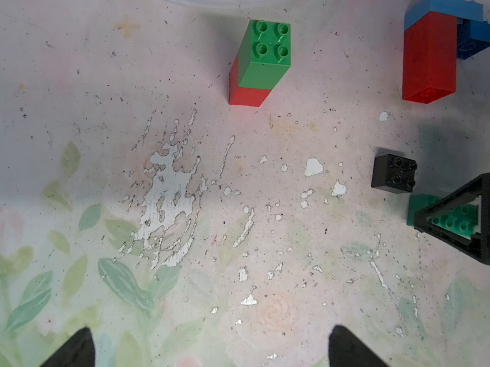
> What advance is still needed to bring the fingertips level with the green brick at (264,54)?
That'd be 14.7 cm.
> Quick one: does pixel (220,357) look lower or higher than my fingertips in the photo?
Pixel (220,357) is lower in the photo.
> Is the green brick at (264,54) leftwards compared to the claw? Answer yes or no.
No
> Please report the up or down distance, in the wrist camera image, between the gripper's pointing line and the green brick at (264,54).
It's 7.9 cm up.
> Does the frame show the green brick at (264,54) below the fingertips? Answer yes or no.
No.
